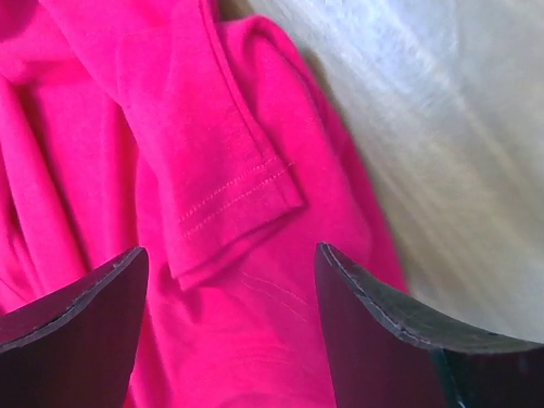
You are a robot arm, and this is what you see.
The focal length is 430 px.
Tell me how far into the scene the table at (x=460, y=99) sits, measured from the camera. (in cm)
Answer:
17.0 cm
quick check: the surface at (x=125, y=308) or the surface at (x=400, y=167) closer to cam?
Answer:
The surface at (x=125, y=308)
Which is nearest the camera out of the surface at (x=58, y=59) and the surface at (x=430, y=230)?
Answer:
The surface at (x=430, y=230)
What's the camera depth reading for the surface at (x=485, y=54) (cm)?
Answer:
16.4 cm
